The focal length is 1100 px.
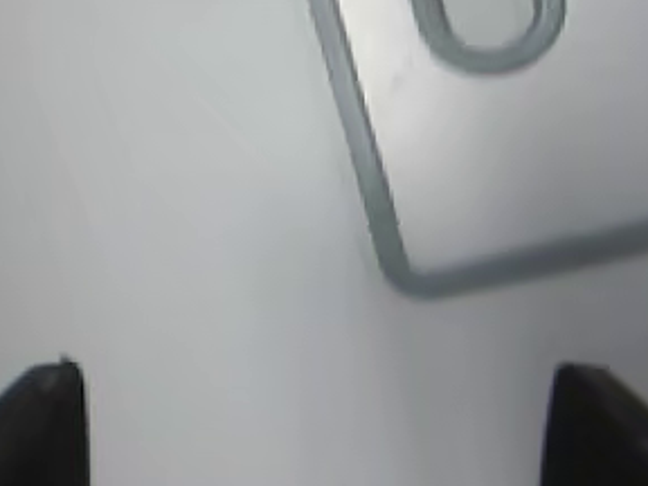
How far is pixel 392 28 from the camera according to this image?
30.4 cm

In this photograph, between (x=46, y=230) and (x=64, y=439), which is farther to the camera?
(x=46, y=230)

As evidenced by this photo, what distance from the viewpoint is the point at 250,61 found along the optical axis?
314 mm

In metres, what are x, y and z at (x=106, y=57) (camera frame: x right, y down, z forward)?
(-0.064, -0.054, 0.318)

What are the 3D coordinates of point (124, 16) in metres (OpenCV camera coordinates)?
(-0.058, -0.066, 0.316)

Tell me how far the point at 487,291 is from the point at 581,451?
0.208m

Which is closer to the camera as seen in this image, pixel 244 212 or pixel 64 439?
pixel 64 439

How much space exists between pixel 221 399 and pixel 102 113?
0.091 metres

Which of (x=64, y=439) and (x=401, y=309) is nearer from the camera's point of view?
(x=64, y=439)

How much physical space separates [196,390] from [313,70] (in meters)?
0.100

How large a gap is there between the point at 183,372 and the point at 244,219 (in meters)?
0.049

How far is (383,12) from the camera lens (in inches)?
11.98

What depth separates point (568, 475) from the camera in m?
0.111

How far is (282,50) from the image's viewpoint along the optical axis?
1.024ft

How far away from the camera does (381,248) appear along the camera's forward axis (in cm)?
31.3

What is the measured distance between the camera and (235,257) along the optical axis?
1.055 feet

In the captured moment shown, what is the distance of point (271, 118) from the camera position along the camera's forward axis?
0.315m

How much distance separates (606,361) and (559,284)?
0.025 metres

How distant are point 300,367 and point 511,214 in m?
0.075

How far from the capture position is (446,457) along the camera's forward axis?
322 millimetres

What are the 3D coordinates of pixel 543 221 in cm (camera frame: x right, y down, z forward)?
(6.0, -0.6, 30.6)
